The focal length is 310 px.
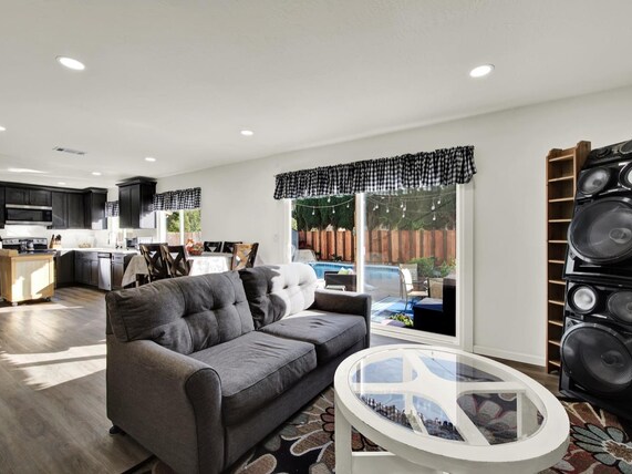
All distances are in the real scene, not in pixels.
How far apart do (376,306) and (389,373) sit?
229 cm

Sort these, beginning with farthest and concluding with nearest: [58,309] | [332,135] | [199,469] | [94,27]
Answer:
[58,309] → [332,135] → [94,27] → [199,469]

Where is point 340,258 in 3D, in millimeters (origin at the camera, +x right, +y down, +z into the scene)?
(325, 288, 4166)

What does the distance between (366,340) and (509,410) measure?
5.07 ft

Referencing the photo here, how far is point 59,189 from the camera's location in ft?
23.1

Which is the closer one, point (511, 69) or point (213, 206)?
point (511, 69)

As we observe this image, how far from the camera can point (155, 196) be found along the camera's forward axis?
6.25 metres

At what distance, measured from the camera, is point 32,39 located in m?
1.84

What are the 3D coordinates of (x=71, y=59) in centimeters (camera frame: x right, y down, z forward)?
(-159, -116, 206)

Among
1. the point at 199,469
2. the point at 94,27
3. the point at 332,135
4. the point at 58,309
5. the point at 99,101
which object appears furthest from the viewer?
the point at 58,309

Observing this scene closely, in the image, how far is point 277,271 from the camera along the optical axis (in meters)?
2.83

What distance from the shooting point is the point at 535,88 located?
2.47m

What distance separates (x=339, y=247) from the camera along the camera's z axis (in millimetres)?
4154

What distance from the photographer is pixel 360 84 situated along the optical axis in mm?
2434

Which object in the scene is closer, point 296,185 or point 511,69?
point 511,69

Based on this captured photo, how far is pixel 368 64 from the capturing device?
214 centimetres

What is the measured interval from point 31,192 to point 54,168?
196cm

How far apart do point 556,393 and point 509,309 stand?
77 cm

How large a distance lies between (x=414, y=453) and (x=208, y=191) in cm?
513

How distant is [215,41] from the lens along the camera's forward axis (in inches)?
74.2

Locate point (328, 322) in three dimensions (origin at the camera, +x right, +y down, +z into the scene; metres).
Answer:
(0.10, 0.70, 2.54)

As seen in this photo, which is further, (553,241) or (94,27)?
(553,241)

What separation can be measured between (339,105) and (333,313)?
191 cm
